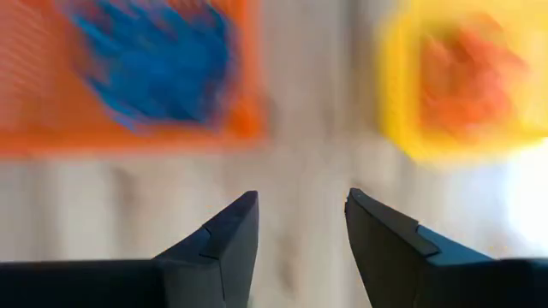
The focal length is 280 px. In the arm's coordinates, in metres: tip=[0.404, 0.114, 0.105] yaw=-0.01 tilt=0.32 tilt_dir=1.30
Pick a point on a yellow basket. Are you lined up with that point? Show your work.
Yellow basket: at (520, 15)
Going straight down, the gripper lands at: (280, 171)
Gap right in the image: about 0.175 m
Gap up in the image: about 0.118 m
Image right, in the arm's axes = (cos(yaw), sin(yaw)) = (cos(-0.01), sin(-0.01)) = (1.000, -0.010)
Image up, in the arm's axes = (-sin(yaw), cos(yaw)) = (0.010, 1.000)
Move = gap right * image right + gap up * image up = 0.175 * (1.000, -0.010) + 0.118 * (0.010, 1.000) = (0.176, 0.116) m
Goal = tip + move = (0.404, 0.114) + (0.176, 0.116) = (0.580, 0.230) m
Distance to move = sqrt(0.176^2 + 0.116^2) = 0.211 m
Lined up (within 0.02 m)? 0.211 >= 0.02, so no
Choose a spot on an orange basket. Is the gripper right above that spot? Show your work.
Orange basket: at (56, 120)
Going straight down, the gripper lands at: (280, 171)
Gap right in the image: about -0.155 m
Gap up in the image: about 0.037 m
Image right, in the arm's axes = (cos(yaw), sin(yaw)) = (cos(-0.01), sin(-0.01)) = (1.000, -0.010)
Image up, in the arm's axes = (-sin(yaw), cos(yaw)) = (0.010, 1.000)
Move = gap right * image right + gap up * image up = -0.155 * (1.000, -0.010) + 0.037 * (0.010, 1.000) = (-0.155, 0.039) m
Goal = tip + move = (0.404, 0.114) + (-0.155, 0.039) = (0.249, 0.153) m
Distance to move = sqrt((-0.155)^2 + 0.039^2) = 0.160 m
Lined up (within 0.02 m)? 0.160 >= 0.02, so no
